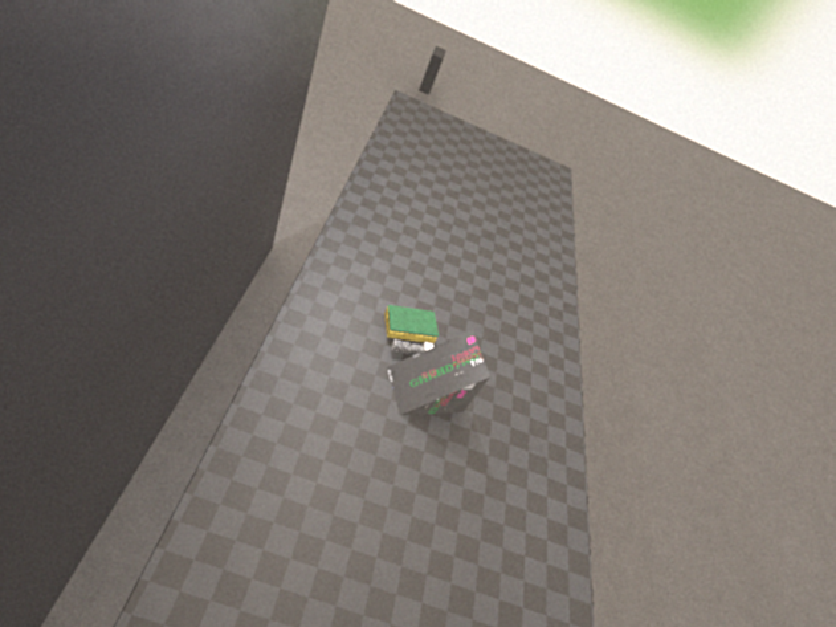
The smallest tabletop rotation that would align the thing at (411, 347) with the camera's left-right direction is 0 deg.
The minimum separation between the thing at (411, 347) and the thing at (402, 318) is 0.016 meters.
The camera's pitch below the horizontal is 43 deg.
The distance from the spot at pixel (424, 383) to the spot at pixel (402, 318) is 0.160 meters.
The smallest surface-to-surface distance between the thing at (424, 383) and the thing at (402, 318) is 0.055 meters.
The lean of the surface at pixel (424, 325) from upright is 90 deg.
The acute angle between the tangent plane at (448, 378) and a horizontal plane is 42 deg.
